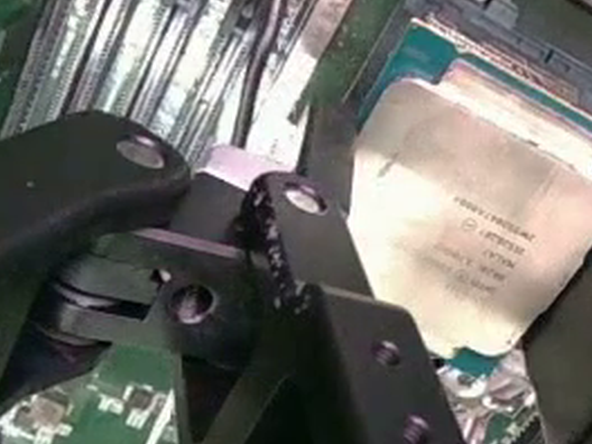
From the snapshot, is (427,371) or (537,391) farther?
(537,391)

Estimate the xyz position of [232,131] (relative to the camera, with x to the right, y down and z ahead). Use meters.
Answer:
(-0.011, -0.016, 0.163)

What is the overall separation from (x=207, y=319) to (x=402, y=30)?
2.55 inches

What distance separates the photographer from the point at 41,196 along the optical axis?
9.6 cm

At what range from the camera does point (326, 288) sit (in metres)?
0.095

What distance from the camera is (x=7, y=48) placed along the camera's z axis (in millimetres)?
145

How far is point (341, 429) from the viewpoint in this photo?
0.256 ft

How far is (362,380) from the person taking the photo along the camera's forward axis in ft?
0.271

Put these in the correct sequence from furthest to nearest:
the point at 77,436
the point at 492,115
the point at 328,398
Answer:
the point at 77,436
the point at 492,115
the point at 328,398

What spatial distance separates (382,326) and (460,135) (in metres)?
0.056

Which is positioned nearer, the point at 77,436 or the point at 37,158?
the point at 37,158

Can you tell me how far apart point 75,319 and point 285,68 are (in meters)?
0.069

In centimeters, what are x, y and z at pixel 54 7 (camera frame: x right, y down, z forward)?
(-4.0, -3.6, 15.6)

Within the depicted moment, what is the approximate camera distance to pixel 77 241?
0.097 meters

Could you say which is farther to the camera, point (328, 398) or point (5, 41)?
point (5, 41)

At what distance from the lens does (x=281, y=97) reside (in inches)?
6.28

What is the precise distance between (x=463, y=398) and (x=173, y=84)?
0.276 feet

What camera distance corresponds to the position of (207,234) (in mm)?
112

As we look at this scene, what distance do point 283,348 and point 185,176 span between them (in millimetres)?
30

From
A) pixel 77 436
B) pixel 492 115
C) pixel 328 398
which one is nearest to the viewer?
pixel 328 398

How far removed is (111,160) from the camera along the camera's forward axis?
107mm

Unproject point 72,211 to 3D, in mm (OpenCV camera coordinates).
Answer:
(-23, -1, 96)
